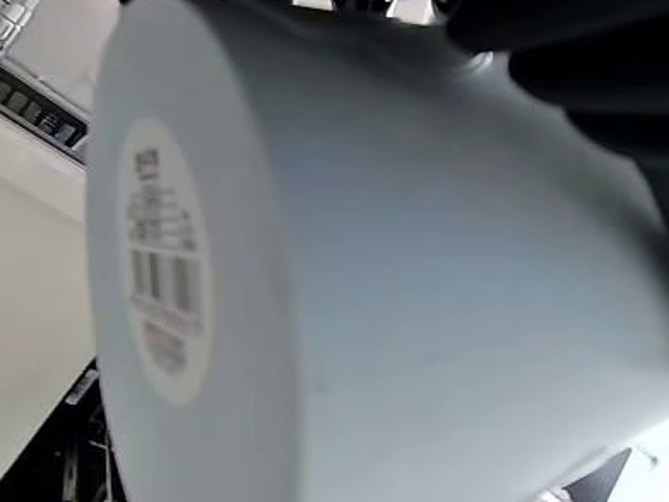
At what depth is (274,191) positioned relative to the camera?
6.5 cm

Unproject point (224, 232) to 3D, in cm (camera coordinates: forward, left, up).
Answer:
(7.4, 1.5, 0.3)

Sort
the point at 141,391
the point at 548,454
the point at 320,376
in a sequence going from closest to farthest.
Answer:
the point at 320,376, the point at 548,454, the point at 141,391

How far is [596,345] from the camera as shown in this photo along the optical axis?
84mm

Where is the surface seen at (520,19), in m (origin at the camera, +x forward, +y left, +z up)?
(0.058, -0.021, 0.026)

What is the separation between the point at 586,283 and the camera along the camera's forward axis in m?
0.081

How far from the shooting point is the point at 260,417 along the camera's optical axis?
72mm

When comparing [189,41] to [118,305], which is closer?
[189,41]

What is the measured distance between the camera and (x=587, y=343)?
3.27 inches

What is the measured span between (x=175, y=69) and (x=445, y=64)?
4.2cm

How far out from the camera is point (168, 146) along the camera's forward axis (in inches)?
3.36

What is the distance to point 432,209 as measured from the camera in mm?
72

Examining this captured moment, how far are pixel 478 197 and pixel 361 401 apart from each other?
32 millimetres

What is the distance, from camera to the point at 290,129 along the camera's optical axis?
6.8 centimetres

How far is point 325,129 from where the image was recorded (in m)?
0.069

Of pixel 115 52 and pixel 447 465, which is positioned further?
pixel 115 52

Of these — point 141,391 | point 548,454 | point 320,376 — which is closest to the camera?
point 320,376

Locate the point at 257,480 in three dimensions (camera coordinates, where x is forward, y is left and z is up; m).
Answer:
(0.074, 0.010, -0.031)

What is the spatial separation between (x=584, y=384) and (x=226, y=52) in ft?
0.240

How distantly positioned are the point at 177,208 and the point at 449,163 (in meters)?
0.043

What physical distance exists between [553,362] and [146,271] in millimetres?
71

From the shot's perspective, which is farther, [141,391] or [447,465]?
[141,391]

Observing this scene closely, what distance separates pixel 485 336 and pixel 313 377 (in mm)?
26
